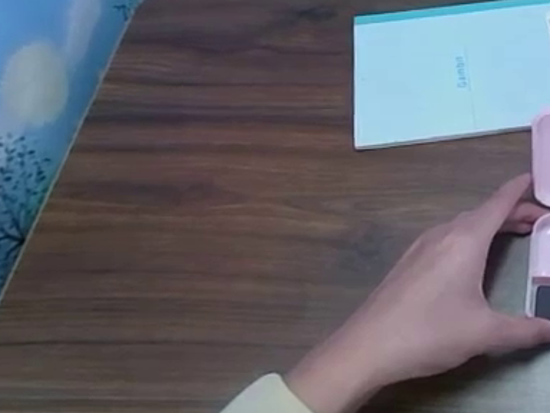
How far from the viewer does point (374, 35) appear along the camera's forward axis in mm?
598

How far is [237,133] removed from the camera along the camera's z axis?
0.598m

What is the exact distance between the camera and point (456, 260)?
0.397 meters

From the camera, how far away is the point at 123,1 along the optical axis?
2.496 ft

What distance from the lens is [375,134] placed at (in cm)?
54.9

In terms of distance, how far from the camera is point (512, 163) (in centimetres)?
51.3

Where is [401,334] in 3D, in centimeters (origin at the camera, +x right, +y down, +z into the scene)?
(6.4, 7.4, 38.6)

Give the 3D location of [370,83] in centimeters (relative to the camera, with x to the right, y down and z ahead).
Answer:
(7.1, -10.7, 57.3)

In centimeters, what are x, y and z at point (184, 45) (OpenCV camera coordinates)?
(-7.6, -15.2, 65.4)

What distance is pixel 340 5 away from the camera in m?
0.635

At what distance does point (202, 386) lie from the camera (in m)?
0.510

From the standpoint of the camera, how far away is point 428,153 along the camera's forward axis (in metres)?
0.537
